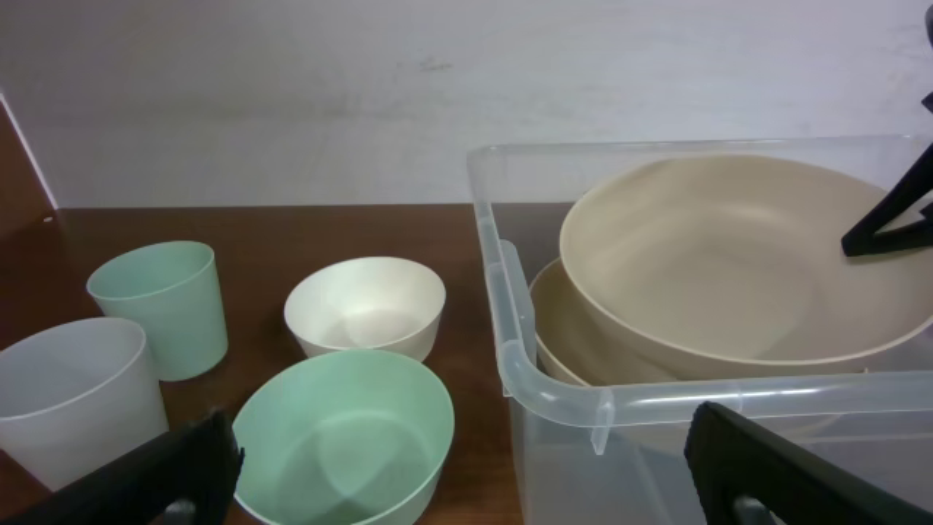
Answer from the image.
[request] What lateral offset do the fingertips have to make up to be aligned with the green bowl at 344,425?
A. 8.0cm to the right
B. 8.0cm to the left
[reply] B. 8.0cm to the left
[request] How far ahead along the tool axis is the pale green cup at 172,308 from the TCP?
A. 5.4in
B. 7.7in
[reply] B. 7.7in
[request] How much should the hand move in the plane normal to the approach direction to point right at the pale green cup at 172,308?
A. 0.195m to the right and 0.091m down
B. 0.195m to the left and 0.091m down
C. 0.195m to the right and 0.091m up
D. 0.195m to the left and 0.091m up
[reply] B. 0.195m to the left and 0.091m down
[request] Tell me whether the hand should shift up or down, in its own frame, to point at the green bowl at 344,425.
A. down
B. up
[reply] A. down
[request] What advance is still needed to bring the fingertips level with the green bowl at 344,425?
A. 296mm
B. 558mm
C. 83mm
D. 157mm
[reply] D. 157mm
